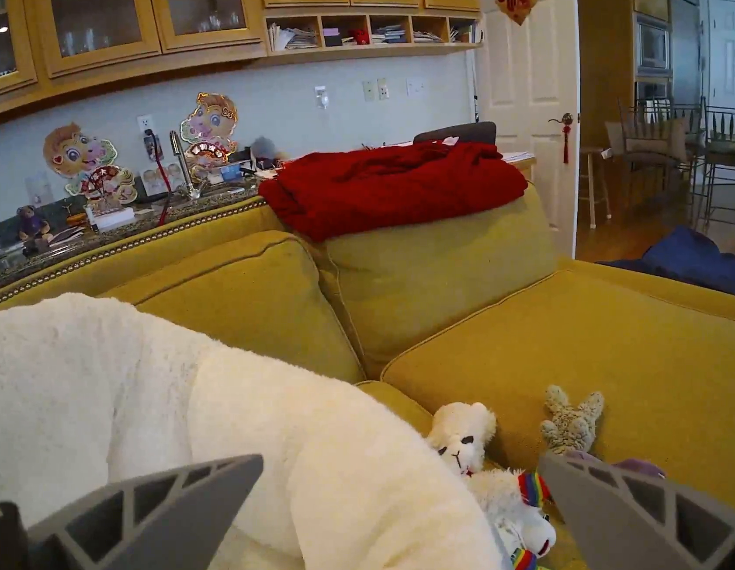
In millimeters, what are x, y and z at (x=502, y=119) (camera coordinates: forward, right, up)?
(2784, 875, 1096)

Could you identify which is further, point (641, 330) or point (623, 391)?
point (641, 330)

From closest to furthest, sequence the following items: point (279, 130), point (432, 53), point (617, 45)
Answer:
point (279, 130) < point (432, 53) < point (617, 45)

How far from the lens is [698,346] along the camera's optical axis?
23.94 inches

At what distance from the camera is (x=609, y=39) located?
10.042 ft

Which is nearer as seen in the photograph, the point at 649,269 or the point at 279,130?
the point at 279,130

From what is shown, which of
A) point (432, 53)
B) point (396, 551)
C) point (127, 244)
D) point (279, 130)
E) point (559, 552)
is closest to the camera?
point (396, 551)

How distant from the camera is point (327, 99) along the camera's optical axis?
7.467ft

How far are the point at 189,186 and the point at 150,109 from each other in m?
0.43

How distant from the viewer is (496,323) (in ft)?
2.55

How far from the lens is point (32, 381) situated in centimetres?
24.1

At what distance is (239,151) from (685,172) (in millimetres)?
3604

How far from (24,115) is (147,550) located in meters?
2.07

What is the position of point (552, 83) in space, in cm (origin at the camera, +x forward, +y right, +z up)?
(245.4, 107.5, 121.3)

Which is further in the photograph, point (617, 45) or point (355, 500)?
point (617, 45)

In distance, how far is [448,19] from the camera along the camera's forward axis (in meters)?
2.27

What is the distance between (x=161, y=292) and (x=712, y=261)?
9.646 ft

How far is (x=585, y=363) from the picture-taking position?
615 mm

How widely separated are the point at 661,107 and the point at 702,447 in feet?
12.25

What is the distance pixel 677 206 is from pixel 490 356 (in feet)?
12.71

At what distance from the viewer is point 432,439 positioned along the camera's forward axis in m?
0.45

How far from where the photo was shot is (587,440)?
0.44m

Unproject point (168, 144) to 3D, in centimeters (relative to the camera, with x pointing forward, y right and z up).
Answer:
(190.4, -88.1, 63.0)
